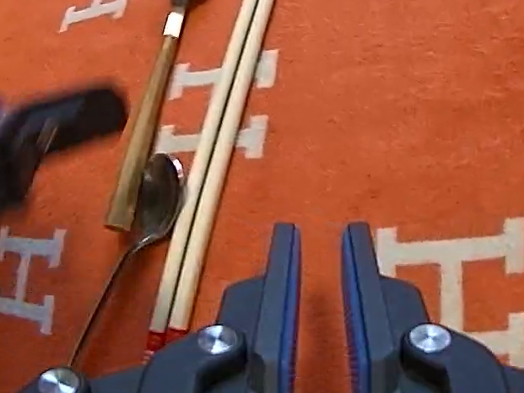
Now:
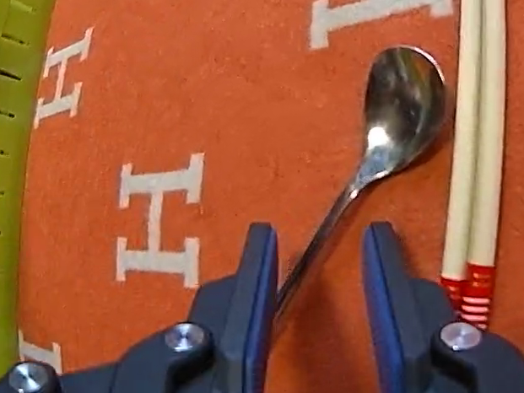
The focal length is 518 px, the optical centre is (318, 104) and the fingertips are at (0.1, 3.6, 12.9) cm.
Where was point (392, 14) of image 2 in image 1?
[216, 149]
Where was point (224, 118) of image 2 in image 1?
[84, 206]
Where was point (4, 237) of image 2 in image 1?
out of view
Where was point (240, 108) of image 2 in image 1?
[97, 201]
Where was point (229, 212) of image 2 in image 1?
[81, 281]
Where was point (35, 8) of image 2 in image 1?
out of view
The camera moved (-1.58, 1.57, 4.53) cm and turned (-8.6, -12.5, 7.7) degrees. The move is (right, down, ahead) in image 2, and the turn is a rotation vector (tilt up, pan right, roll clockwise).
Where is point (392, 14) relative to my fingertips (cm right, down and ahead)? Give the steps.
Match in image 1: (216, 149)
Lens distortion: small
With the camera's turn undone = (216, 149) rotated by (8.6, 12.5, -7.7) degrees = (332, 76)
Disparity in y = 76 - 14 = 62 px
Pixels from centre = 76 - 104 = -28 px
Depth = (focal length · move down - pixels from centre · move ahead) / disparity = (518 · 1.57 - (-28) · 4.53) / 62 = (813.26 - (-126.84)) / 62 = 940.1 / 62 = 15.2 cm
Right of the camera = (x - centre x) · depth / focal length = (392 - 318) · 15.2 / 518 = 2.2 cm
Down from the camera = (y - centre y) · depth / focal length = (14 - 104) · 15.2 / 518 = -2.6 cm
Offset = (right, down, depth) - fingertips = (2.2, -2.6, 15.2) - (0.1, 3.6, 12.9) = (2.1, -6.2, 2.3) cm
Between the fingers? no
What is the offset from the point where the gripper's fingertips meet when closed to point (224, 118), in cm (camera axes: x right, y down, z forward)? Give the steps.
Match in image 1: (84, 206)
Lens distortion: too large to triangulate
Depth by eye ≈ 17.0 cm
Right of the camera = (x - centre x) · depth / focal length = (224 - 318) · 17.0 / 518 = -3.1 cm
Down from the camera = (y - centre y) · depth / focal length = (118 - 104) · 17.0 / 518 = 0.5 cm
Offset = (right, down, depth) - fingertips = (-3.1, 0.5, 17.0) - (0.1, 3.6, 12.9) = (-3.2, -3.1, 4.1) cm
Between the fingers? no
